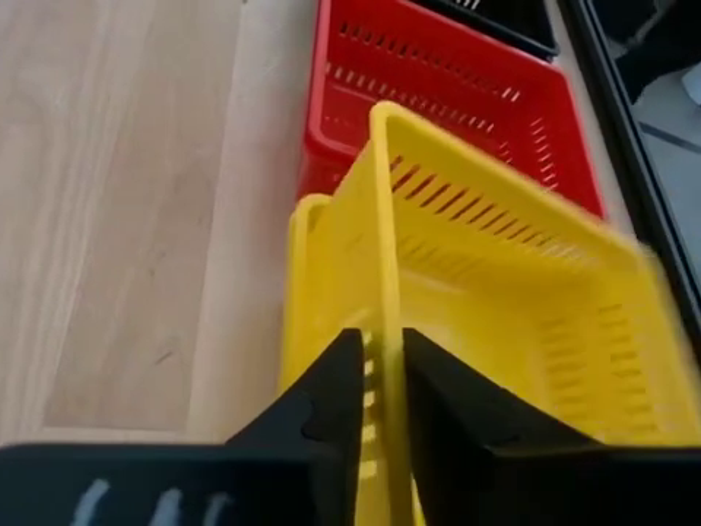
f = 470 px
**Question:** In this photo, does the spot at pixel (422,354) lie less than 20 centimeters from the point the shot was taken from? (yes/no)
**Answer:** yes

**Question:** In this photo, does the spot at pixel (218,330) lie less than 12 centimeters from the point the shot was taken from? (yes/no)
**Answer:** no

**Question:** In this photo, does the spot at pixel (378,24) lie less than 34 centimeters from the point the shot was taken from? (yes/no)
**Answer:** yes

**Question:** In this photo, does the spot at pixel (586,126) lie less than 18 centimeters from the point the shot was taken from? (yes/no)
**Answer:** no

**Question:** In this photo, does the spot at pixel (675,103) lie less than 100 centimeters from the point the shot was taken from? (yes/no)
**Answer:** no

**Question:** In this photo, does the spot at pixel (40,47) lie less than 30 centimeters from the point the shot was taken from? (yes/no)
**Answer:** yes

